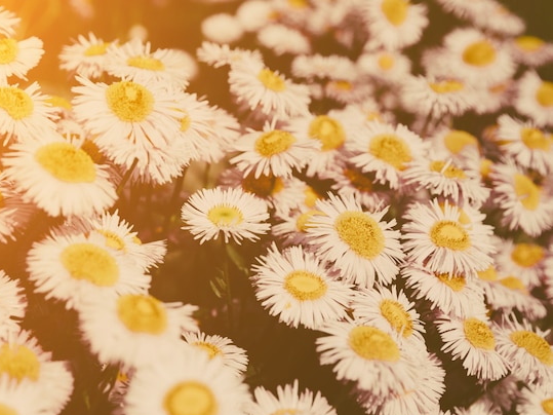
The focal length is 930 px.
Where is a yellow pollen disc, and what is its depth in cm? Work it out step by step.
Position in the image: (66, 162)
Endpoints: (36, 150), (94, 174)
Apparent size = sqrt((94 - 36)^2 + (174 - 150)^2) = 63 px
Physical size: about 1.5 cm
Depth = focal length * physical size / apparent size = 930 * 1.5 / 63 = 22.1 cm
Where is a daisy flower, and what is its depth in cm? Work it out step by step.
Position in the image: (81, 268)
Endpoints: (27, 261), (150, 278)
Apparent size = sqrt((150 - 27)^2 + (278 - 261)^2) = 124 px
Physical size: about 2.8 cm
Depth = focal length * physical size / apparent size = 930 * 2.8 / 124 = 21.0 cm
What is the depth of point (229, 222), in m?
0.25
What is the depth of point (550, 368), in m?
0.26
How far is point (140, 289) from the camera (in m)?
0.21
